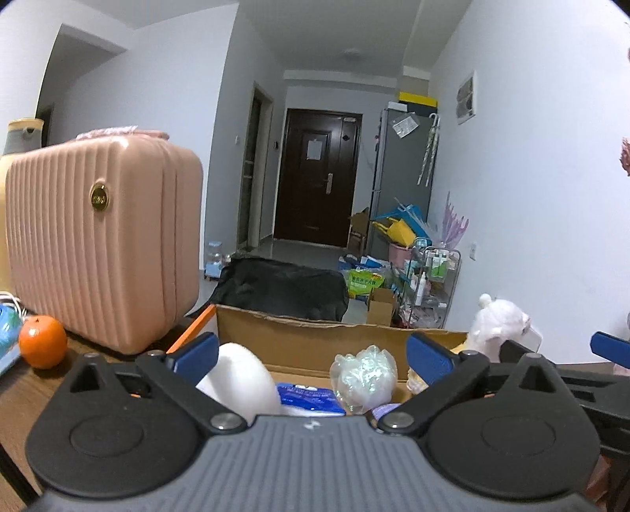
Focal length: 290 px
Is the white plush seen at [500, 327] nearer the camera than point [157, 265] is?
Yes
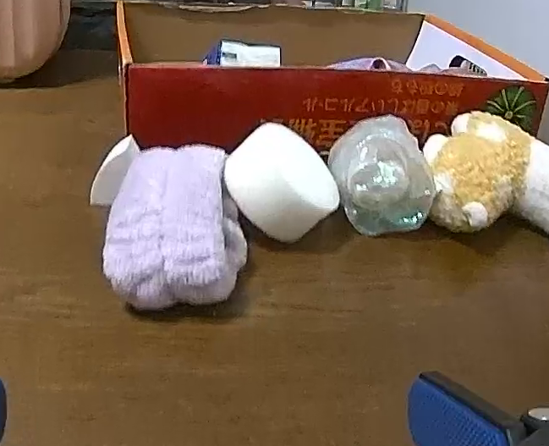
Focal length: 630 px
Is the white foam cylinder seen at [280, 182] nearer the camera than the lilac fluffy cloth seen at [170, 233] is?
No
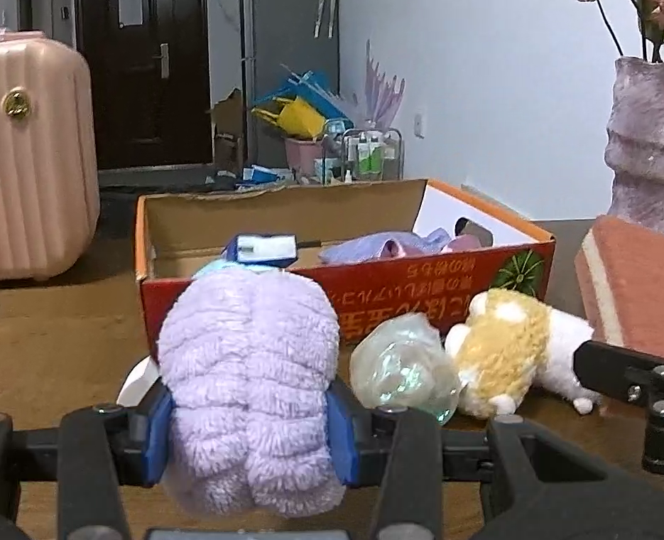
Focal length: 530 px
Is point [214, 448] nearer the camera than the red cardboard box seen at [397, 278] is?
Yes
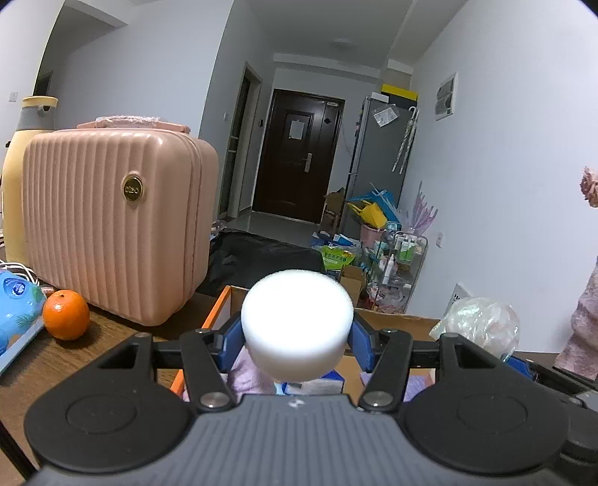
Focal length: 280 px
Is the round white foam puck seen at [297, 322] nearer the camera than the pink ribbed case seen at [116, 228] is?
Yes
